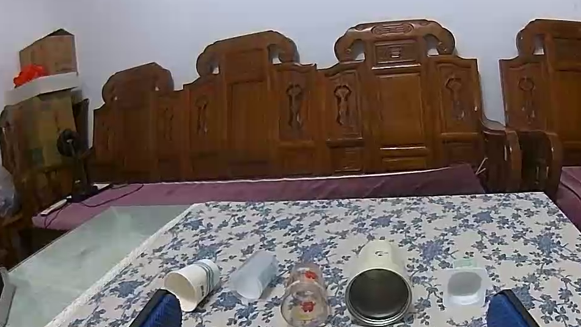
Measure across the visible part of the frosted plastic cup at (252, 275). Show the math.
True size ≈ 9.1 cm
Endpoints: (239, 295), (270, 252)
Apparent size = √((270 - 239)² + (295 - 252)²) = 53 px
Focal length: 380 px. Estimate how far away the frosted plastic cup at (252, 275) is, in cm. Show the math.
Distance from the camera = focal length × true size / apparent size = 380 × 9.1 / 53 = 65.2 cm
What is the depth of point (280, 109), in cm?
168.1
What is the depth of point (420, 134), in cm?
155.7
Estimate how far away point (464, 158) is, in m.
1.518
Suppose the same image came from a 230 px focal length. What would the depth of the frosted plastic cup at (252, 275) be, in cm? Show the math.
Distance from the camera = focal length × true size / apparent size = 230 × 9.1 / 53 = 39.5 cm
